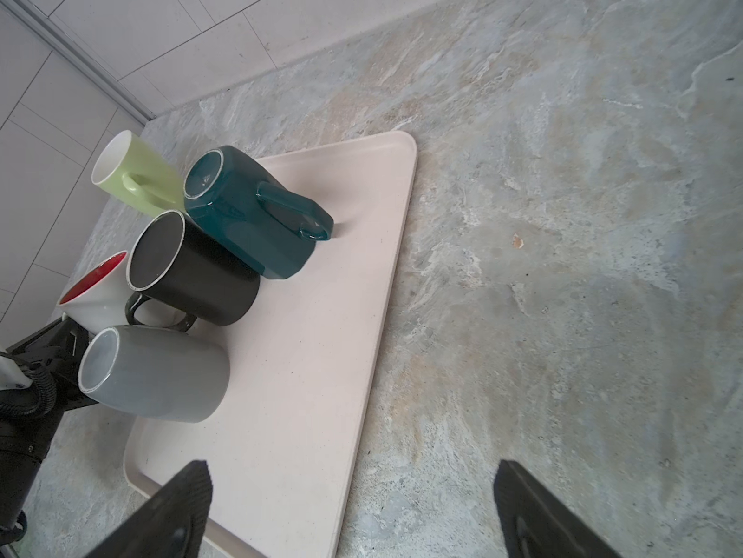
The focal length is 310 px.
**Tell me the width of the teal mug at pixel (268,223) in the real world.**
The teal mug at pixel (268,223) is approximately 7.5 cm in width.

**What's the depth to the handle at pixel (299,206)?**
The depth at the handle at pixel (299,206) is 27.8 cm.

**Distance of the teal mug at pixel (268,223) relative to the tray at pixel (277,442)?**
Measured in 3D, the distance from the tray at pixel (277,442) to the teal mug at pixel (268,223) is 18.4 cm.

